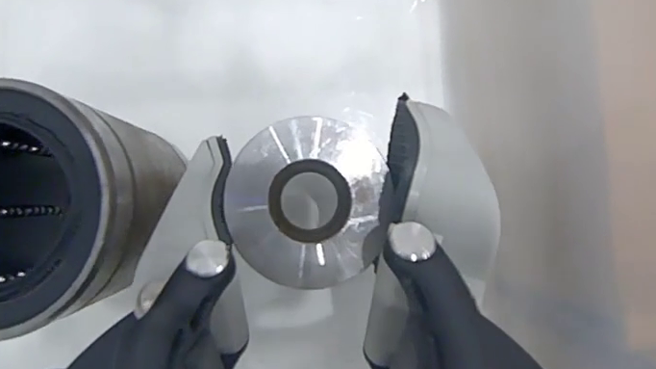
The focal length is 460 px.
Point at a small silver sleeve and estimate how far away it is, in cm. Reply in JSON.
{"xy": [347, 175], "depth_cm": 10.8}
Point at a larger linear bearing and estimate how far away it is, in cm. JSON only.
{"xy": [110, 188], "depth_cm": 8.7}
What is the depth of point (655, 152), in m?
0.076
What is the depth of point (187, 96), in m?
0.163
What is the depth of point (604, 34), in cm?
8.9
